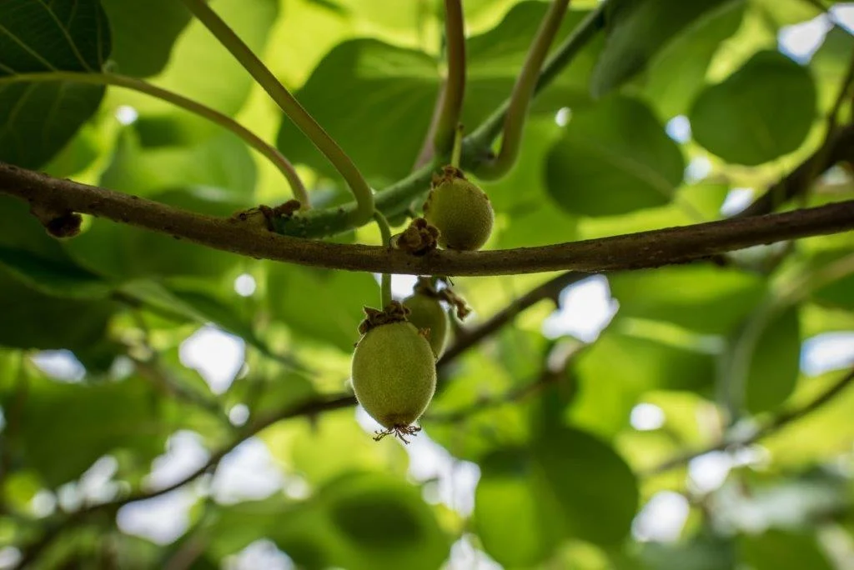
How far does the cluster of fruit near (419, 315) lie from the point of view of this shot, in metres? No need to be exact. 0.32m
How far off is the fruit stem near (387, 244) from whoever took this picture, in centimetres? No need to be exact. 29cm
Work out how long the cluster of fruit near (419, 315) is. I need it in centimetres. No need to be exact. 7cm
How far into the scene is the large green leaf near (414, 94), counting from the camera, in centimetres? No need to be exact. 43cm
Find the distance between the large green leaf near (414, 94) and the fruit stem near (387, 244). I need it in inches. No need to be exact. 6in
